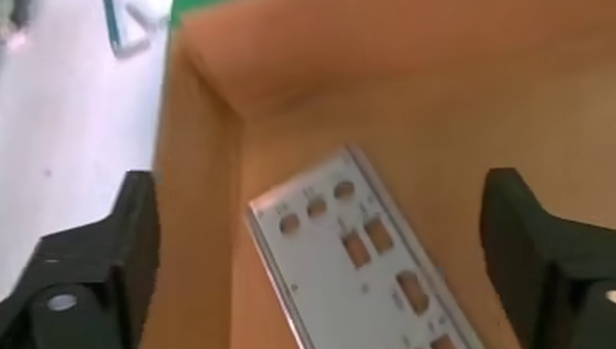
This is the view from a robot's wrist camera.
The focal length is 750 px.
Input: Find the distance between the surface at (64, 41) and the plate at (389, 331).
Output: Approximately 16.2 inches.
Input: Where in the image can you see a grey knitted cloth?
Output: No grey knitted cloth visible.
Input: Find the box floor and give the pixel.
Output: (603, 124)
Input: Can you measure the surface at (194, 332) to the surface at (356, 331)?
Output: Approximately 2.0 inches.
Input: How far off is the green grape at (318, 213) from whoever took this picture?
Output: Not visible.
